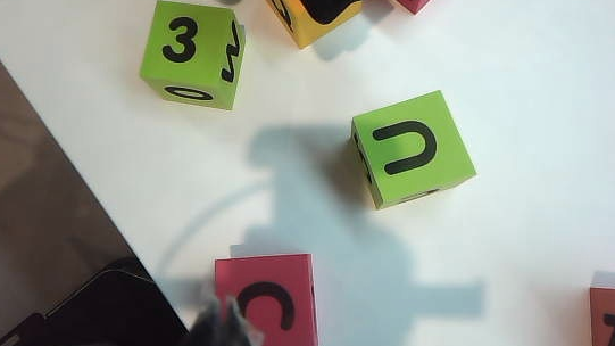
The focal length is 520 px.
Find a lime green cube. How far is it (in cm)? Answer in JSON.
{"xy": [413, 151], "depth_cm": 28.2}
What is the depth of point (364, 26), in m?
0.359
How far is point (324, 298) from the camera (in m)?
0.315
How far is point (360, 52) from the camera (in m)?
0.354
